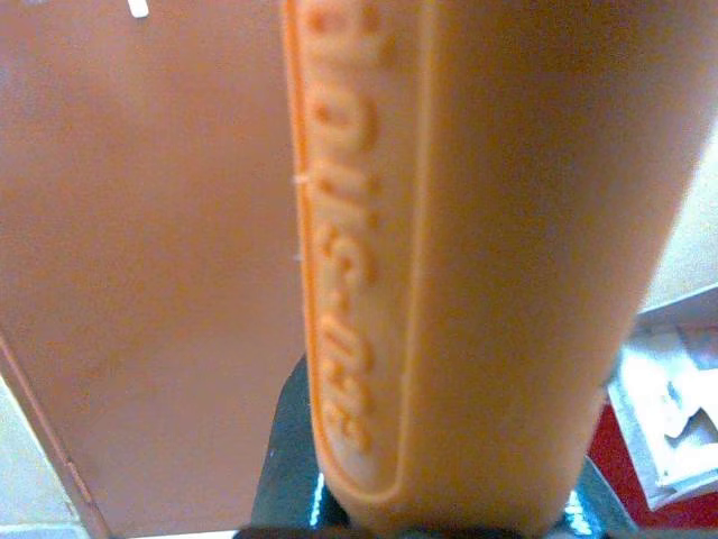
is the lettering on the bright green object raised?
the lettering is raised, but the object it's on is orange, not green.

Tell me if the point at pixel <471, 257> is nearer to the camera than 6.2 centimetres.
yep

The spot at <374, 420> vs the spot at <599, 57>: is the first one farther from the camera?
yep

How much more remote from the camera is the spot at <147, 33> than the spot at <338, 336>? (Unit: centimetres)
49.0 centimetres behind.

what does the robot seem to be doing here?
it looks like it's holding or moving up to an orange object right in front of the camera, but the exact task isn't clear.

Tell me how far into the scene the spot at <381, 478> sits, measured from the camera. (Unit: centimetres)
Roughly 6.2 centimetres from the viewpoint.

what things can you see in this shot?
a big orange object with raised lettering up close, a dark thing behind it, a brownish door-like panel, pale walls, and a white item by something red on the right.

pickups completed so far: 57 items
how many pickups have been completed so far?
57 items

